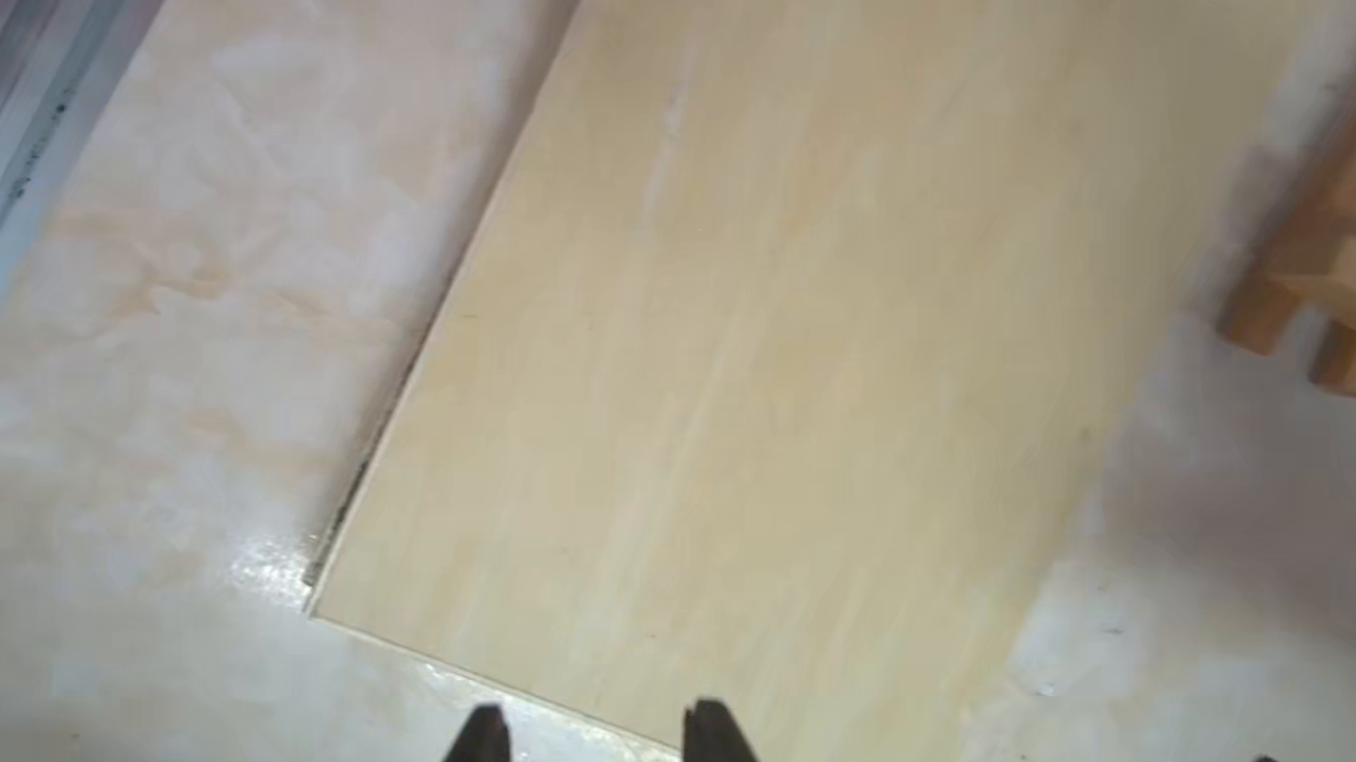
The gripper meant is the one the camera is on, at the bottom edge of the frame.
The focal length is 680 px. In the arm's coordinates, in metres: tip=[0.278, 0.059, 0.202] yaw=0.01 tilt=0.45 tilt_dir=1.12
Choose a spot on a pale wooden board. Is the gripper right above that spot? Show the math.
Pale wooden board: pixel (944, 11)
Where the gripper would land: (500, 463)
Gap right in the picture ≈ 0.184 m
Gap up in the picture ≈ 0.170 m
Picture right, in the arm's axes = (cos(yaw), sin(yaw)) = (cos(0.01), sin(0.01)) = (1.000, 0.010)
Picture up, in the arm's axes = (-sin(yaw), cos(yaw)) = (-0.010, 1.000)
Move = gap right × picture right + gap up × picture up = 0.184 × (1.000, 0.010) + 0.170 × (-0.010, 1.000) = (0.182, 0.172) m
New position = tip + move = (0.278, 0.059) + (0.182, 0.172) = (0.460, 0.231) m
Distance to move = √(0.182² + 0.172²) = 0.250 m
Lined up (within 0.02 m)? 0.250 ≥ 0.02, so no
